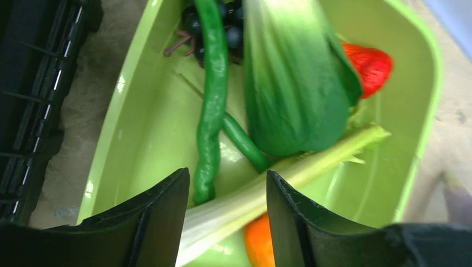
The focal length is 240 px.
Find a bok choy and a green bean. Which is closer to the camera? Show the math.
Bok choy: pixel (295, 83), depth ≈ 18.7 cm
Green bean: pixel (211, 106), depth ≈ 21.1 cm
Comparison: 18.7 < 21.1
Answer: bok choy
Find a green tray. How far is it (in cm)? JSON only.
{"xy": [119, 134], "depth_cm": 17.6}
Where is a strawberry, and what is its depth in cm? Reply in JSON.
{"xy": [369, 63], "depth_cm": 24.4}
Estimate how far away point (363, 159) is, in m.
0.286
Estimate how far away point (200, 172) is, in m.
0.232
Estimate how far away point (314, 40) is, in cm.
17.3
